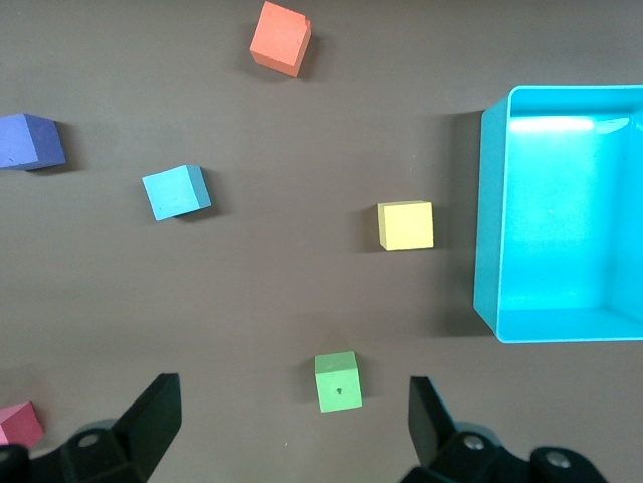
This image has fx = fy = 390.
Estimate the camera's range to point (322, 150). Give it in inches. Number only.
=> 22.0
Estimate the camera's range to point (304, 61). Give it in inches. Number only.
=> 21.2
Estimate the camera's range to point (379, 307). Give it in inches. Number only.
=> 23.6
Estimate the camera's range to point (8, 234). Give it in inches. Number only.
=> 22.4
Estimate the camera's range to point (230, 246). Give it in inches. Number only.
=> 22.8
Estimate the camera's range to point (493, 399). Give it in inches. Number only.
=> 24.7
